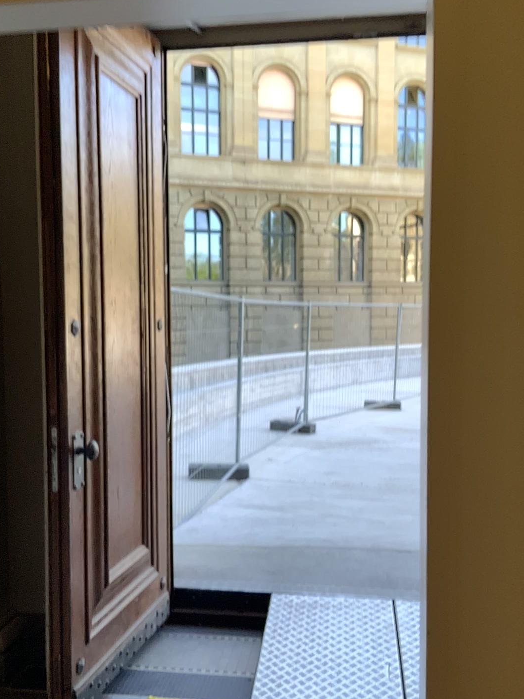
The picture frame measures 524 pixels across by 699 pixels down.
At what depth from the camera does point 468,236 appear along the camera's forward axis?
105 centimetres

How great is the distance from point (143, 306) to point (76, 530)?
105cm

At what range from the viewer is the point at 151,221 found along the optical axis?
3540mm

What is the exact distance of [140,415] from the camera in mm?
3559

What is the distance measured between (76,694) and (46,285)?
1.56 meters

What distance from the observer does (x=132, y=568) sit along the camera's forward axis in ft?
11.4

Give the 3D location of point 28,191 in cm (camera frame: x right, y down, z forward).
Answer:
(-104, -70, 355)

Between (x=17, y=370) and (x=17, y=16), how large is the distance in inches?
102

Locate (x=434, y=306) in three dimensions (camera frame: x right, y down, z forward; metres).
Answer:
(0.22, -0.05, 1.05)

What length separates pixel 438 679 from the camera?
1.07 meters

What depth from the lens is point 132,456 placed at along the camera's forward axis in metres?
3.52

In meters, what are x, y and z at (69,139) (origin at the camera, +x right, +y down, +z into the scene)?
(-0.69, -0.75, 2.86)

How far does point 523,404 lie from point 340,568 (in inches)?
141

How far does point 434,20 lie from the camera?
1034mm

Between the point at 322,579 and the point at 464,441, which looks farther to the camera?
the point at 322,579

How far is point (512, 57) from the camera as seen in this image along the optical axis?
1037mm

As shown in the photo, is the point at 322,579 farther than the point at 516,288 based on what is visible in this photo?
Yes

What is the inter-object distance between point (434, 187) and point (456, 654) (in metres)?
0.61

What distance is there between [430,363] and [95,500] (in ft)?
7.78

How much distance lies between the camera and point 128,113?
135 inches
